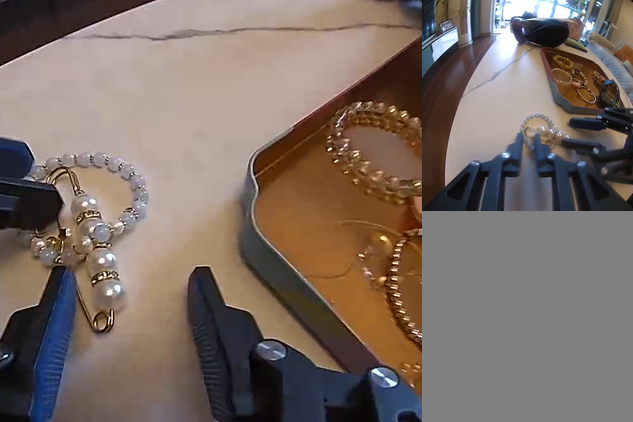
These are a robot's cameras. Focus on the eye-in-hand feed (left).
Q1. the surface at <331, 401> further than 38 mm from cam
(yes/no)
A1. yes

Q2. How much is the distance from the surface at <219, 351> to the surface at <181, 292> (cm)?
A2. Estimated: 4.9 cm.

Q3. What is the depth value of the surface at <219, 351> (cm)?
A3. It's 8.8 cm away.

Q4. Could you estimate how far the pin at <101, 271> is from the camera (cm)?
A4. Close to 13.3 cm.

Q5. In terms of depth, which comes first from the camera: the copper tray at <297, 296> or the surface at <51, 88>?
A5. The copper tray at <297, 296> is in front.

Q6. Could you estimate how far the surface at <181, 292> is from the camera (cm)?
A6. I'd estimate 13.5 cm.

